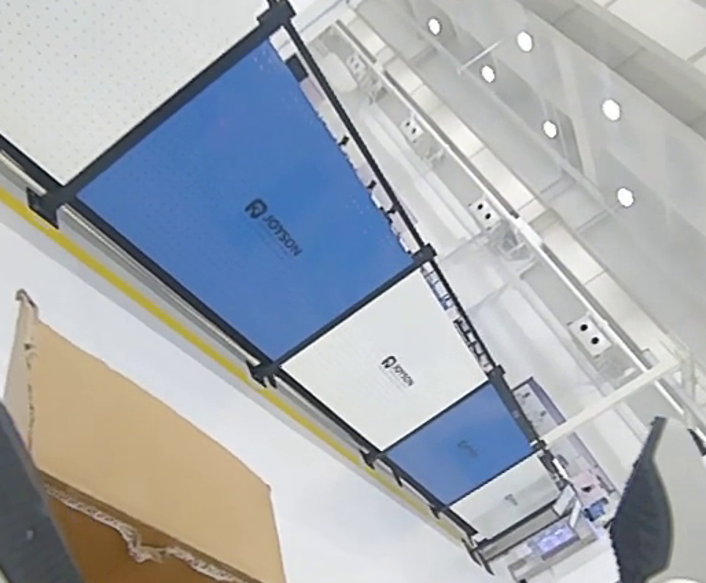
Which has the lower depth value, the surface at 668,266 or the surface at 239,556? Format: JSON Answer: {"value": "surface at 239,556"}
For the log: distance between the surface at 393,539 and the surface at 572,340 in m? Format: JSON Answer: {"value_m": 5.68}
depth of the surface at 603,184
(Unit: m) Format: JSON Answer: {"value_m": 10.19}
